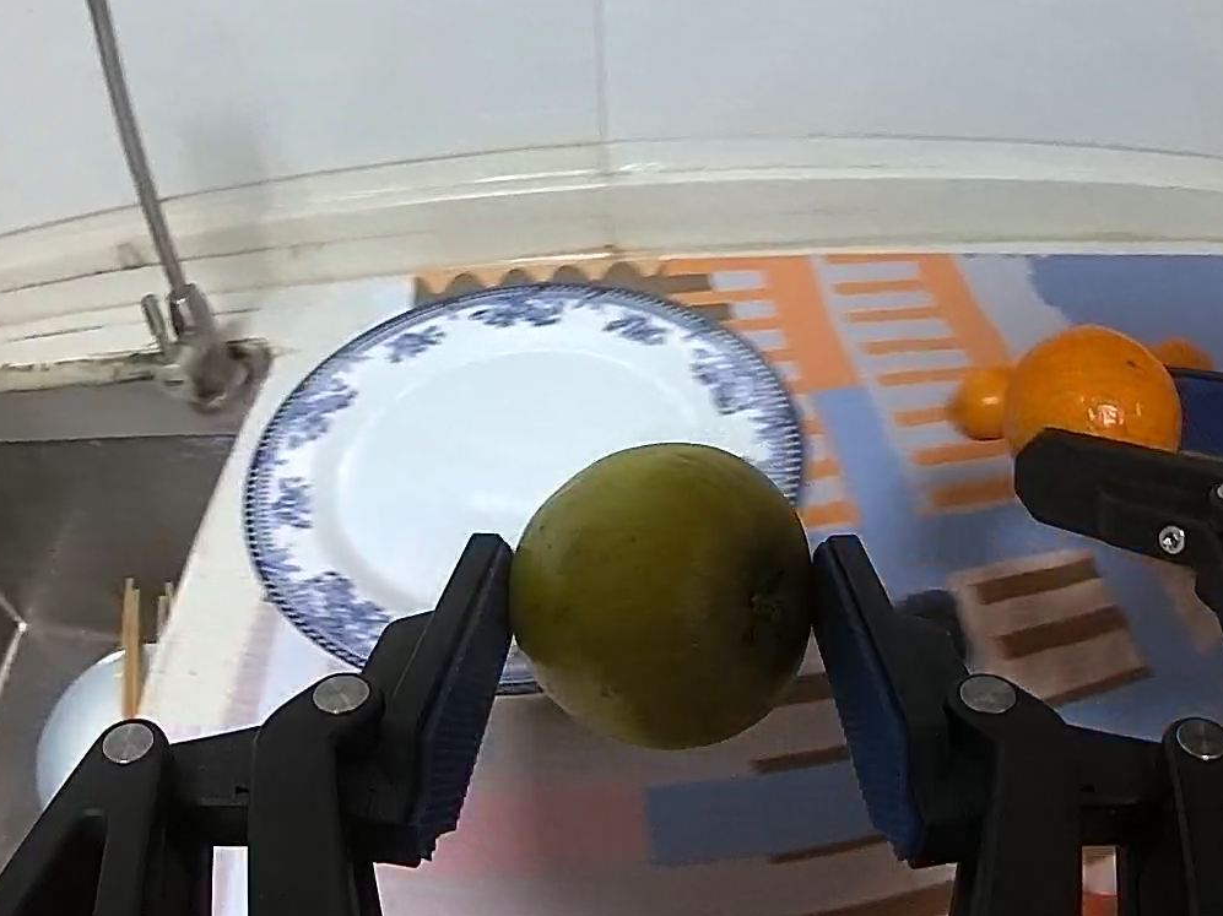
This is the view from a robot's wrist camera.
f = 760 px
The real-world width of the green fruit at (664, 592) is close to 0.04 metres.
